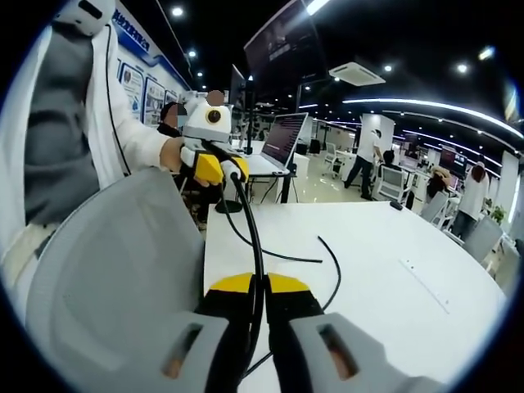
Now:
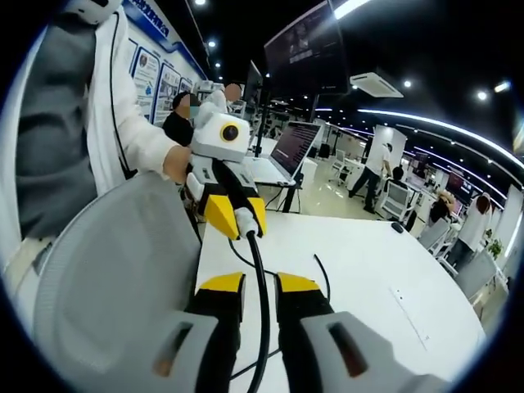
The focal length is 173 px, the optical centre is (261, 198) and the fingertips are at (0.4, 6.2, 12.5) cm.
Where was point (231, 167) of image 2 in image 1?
[218, 145]
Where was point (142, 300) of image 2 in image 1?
[148, 296]
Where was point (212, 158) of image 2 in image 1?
[201, 139]
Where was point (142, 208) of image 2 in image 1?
[143, 203]
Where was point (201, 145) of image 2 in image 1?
[190, 128]
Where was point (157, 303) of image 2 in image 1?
[164, 299]
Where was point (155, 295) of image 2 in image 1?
[162, 291]
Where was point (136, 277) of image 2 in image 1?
[141, 272]
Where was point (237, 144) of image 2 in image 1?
[221, 126]
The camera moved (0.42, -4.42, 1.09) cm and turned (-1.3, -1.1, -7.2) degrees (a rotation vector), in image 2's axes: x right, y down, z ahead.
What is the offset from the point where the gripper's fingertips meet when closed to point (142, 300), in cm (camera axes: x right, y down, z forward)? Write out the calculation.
Match in image 1: (148, 296)
Lens distortion: too large to triangulate
Depth by eye ≈ 19.5 cm
Right of the camera ≈ -19.5 cm
Down from the camera ≈ 16.9 cm
From the fingertips = (right, down, depth) - fingertips = (-19.5, 16.9, 19.5) - (0.4, 6.2, 12.5) = (-19.9, 10.7, 7.0) cm
Between the fingers? no
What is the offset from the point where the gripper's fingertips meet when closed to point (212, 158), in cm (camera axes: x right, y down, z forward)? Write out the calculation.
Match in image 1: (201, 139)
Lens distortion: too large to triangulate
Depth by eye ≈ 23.2 cm
Right of the camera ≈ -6.9 cm
Down from the camera ≈ -5.6 cm
From the fingertips = (right, down, depth) - fingertips = (-6.9, -5.6, 23.2) - (0.4, 6.2, 12.5) = (-7.3, -11.8, 10.7) cm
Between the fingers? no
